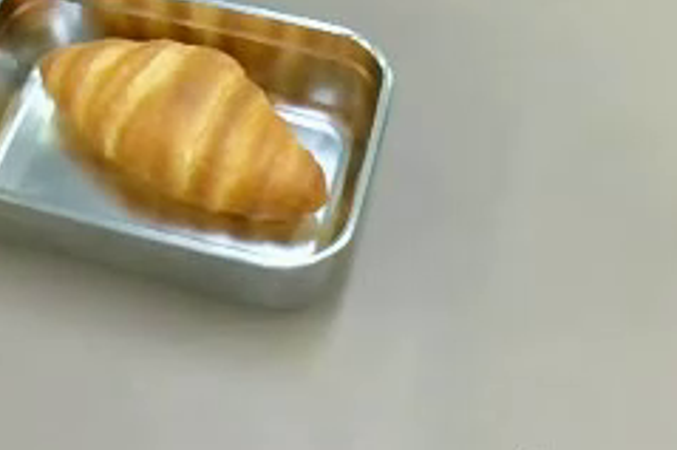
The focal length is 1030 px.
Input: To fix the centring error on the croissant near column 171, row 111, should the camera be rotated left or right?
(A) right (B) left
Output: B
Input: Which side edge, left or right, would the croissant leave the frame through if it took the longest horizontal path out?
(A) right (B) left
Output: A
